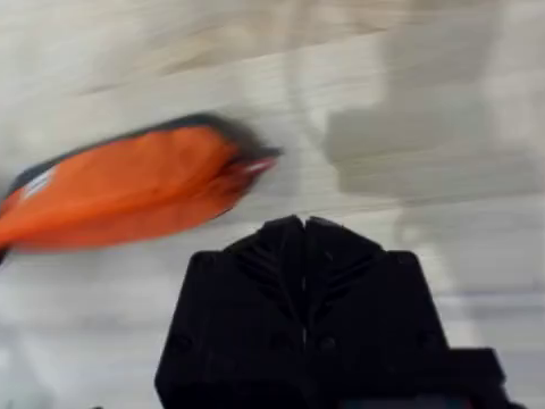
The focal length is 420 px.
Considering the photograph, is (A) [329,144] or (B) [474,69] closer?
(B) [474,69]

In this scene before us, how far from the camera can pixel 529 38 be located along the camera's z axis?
0.269m

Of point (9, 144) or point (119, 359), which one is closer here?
point (9, 144)

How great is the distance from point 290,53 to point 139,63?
122 mm

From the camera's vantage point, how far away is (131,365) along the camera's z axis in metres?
0.475

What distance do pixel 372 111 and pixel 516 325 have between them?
0.741 feet

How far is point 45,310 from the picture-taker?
1.541ft

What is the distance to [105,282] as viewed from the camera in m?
0.435

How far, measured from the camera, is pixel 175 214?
30.7cm

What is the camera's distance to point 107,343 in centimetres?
46.9

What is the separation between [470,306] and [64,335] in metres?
0.426

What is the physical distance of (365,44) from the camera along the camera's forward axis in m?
0.294

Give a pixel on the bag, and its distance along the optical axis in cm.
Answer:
(120, 188), 29.4 cm

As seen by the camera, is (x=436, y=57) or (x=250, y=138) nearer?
(x=436, y=57)

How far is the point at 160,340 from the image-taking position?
44.9 cm

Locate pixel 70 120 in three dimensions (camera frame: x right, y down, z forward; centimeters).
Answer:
(-17.3, -7.2, 37.1)

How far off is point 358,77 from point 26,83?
0.278 metres

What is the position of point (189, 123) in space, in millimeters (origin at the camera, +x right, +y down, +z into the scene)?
(-68, -67, 347)
